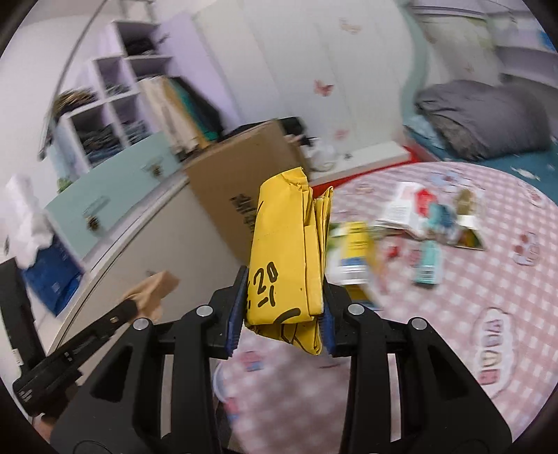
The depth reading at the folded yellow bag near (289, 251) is 103 millimetres.
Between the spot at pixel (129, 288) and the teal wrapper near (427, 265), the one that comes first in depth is the teal wrapper near (427, 265).
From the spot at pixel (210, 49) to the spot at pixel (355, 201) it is 1539 millimetres.
